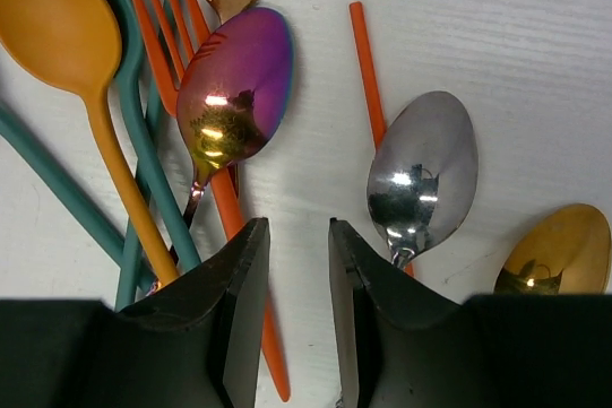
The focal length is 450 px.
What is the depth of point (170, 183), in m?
0.172
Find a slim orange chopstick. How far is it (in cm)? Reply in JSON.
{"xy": [367, 68], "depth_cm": 14.5}
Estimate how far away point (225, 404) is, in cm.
7.2
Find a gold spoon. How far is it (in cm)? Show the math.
Location: (556, 253)
Edges: (513, 249), (611, 249)
Apparent size = 611 - 513 = 98 px
Real size ≈ 3.2 cm
Depth = focal length · real size / apparent size = 450 · 3.2 / 98 = 14.7 cm
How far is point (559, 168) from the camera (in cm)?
14.9
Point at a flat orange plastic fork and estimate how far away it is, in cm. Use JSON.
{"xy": [166, 22], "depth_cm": 14.6}
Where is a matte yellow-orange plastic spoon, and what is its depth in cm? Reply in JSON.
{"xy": [52, 17], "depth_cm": 14.2}
